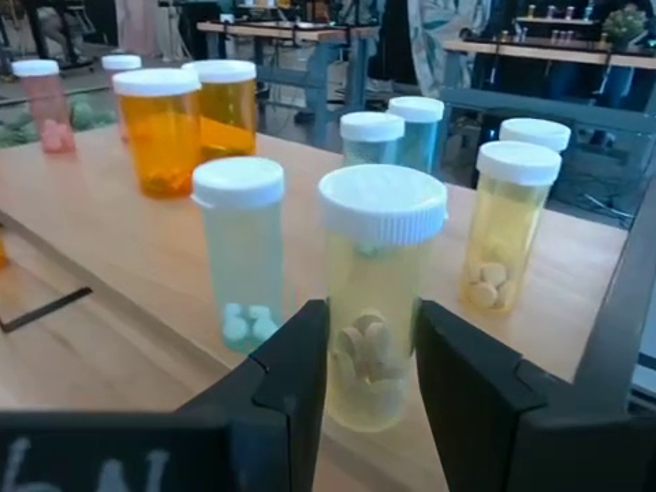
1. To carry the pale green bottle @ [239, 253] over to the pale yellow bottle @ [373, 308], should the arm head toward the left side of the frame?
no
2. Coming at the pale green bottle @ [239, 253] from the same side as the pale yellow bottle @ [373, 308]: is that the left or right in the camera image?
right
